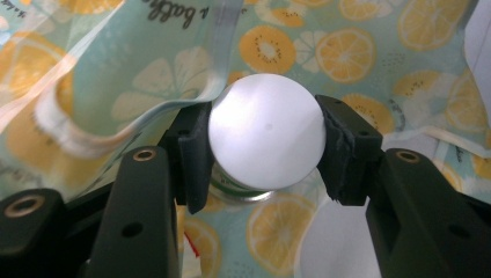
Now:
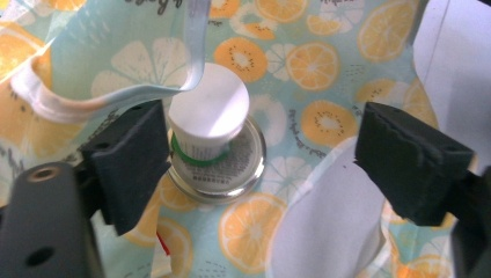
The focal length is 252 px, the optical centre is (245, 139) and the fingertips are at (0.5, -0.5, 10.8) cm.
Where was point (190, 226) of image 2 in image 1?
[218, 226]
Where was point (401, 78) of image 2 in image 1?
[448, 68]
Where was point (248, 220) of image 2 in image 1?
[276, 222]
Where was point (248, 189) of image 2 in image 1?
[276, 190]
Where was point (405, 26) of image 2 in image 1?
[458, 8]
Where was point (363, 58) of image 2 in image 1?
[403, 46]
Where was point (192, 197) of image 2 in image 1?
[220, 198]
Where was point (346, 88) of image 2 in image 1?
[382, 80]
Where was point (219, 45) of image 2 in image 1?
[244, 35]
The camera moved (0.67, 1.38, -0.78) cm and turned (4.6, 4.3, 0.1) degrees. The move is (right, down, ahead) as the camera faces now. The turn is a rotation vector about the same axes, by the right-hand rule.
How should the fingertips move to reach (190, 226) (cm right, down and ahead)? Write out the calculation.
Match in image 1: (218, 226)
Lens distortion: small
Corrected for the turn = (218, 226) rotated by (-4.6, -4.3, -0.1) degrees = (198, 251)
Shift in y = 251 - 226 = 25 px
Pixels from centre = 251 - 139 = 112 px
Depth = (focal length * move down - pixels from centre * move ahead) / shift = (252 * 1.38 - 112 * (-0.78)) / 25 = (347.76 - (-87.36)) / 25 = 435.12 / 25 = 17.4 cm
Right of the camera = (x - centre x) * depth / focal length = (190 - 245) * 17.4 / 252 = -3.8 cm
Down from the camera = (y - centre y) * depth / focal length = (226 - 139) * 17.4 / 252 = 6.0 cm
Offset = (right, down, depth) - fingertips = (-3.8, 6.0, 17.4) - (0.5, -0.5, 10.8) = (-4.3, 6.5, 6.6) cm
Is that point where the fingertips would close? no
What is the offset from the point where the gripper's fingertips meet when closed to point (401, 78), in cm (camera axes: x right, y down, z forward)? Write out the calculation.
Match in image 1: (448, 68)
Lens distortion: small
Corrected for the turn = (448, 68) rotated by (-4.6, -4.3, -0.1) degrees = (415, 92)
Shift in x = 415 - 401 = 14 px
Pixels from centre = 415 - 245 = 170 px
Depth = (focal length * move right - pixels from centre * move ahead) / shift = (252 * 0.67 - 170 * (-0.78)) / 14 = (168.84 - (-132.6)) / 14 = 301.44 / 14 = 21.5 cm
Right of the camera = (x - centre x) * depth / focal length = (401 - 245) * 21.5 / 252 = 13.3 cm
Down from the camera = (y - centre y) * depth / focal length = (78 - 139) * 21.5 / 252 = -5.2 cm
Offset = (right, down, depth) - fingertips = (13.3, -5.2, 21.5) - (0.5, -0.5, 10.8) = (12.8, -4.7, 10.7) cm
Is that point where the fingertips would close? no
